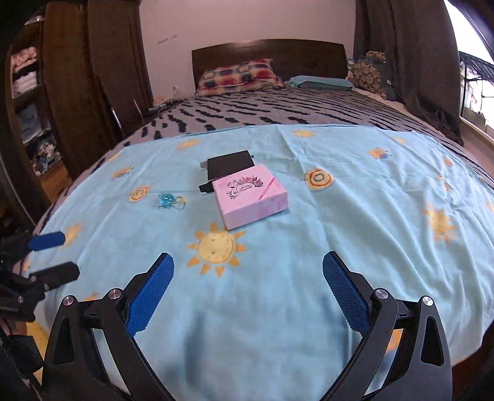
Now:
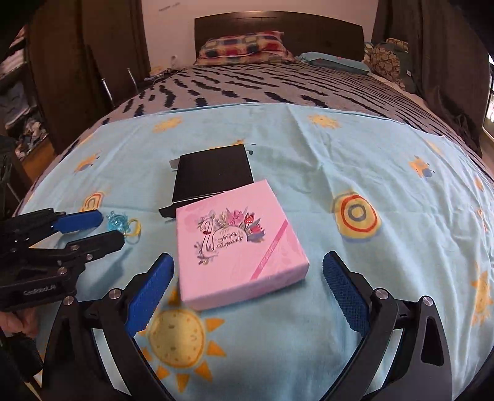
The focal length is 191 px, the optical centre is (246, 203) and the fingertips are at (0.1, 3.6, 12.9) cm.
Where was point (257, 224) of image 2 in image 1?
[259, 180]
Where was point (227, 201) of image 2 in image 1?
[241, 174]
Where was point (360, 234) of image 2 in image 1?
[320, 187]
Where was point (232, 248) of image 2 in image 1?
[247, 190]
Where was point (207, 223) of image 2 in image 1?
[232, 184]
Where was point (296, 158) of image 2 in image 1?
[281, 156]
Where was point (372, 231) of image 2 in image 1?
[327, 184]
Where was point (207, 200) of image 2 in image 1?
[230, 175]
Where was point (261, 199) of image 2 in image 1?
[260, 171]
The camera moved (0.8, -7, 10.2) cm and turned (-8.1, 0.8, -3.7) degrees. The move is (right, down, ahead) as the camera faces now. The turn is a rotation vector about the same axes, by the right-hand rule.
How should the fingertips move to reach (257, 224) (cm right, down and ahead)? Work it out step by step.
In image 1: (259, 180)
Lens distortion: small
Corrected for the turn = (259, 180) rotated by (8.1, -0.8, 3.7) degrees = (259, 153)
Parallax in y = 153 − 224 = -71 px
Pixels from centre = 153 − 203 = -50 px
Depth = (focal length × move down − pixels from centre × move ahead) ÷ parallax = (191 × (-7) − (-50) × 10.2) ÷ (-71) = (-1337 − (-510)) ÷ (-71) = -827 ÷ (-71) = 11.6 cm
Right of the camera = (x − centre x) × depth ÷ focal length = (257 − 246) × 11.6 ÷ 191 = 0.7 cm
Down from the camera = (y − centre y) × depth ÷ focal length = (224 − 203) × 11.6 ÷ 191 = 1.3 cm
From the fingertips = (right, down, depth) − fingertips = (0.7, 1.3, 11.6) − (0.1, 3.6, 12.9) = (0.6, -2.3, -1.3) cm
Would the fingertips close on that exact spot? no
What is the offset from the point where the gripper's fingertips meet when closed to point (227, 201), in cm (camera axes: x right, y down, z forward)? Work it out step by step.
In image 1: (241, 174)
Lens distortion: small
Corrected for the turn = (241, 174) rotated by (8.1, -0.8, 3.7) degrees = (241, 145)
Parallax in y = 145 − 201 = -56 px
Pixels from centre = 145 − 203 = -58 px
Depth = (focal length × move down − pixels from centre × move ahead) ÷ parallax = (191 × (-7) − (-58) × 10.2) ÷ (-56) = (-1337 − (-591.6)) ÷ (-56) = -745.4 ÷ (-56) = 13.3 cm
Right of the camera = (x − centre x) × depth ÷ focal length = (227 − 246) × 13.3 ÷ 191 = -1.3 cm
Down from the camera = (y − centre y) × depth ÷ focal length = (201 − 203) × 13.3 ÷ 191 = -0.1 cm
From the fingertips = (right, down, depth) − fingertips = (-1.3, -0.1, 13.3) − (0.1, 3.6, 12.9) = (-1.4, -3.7, 0.4) cm
Would the fingertips close on that exact spot? no
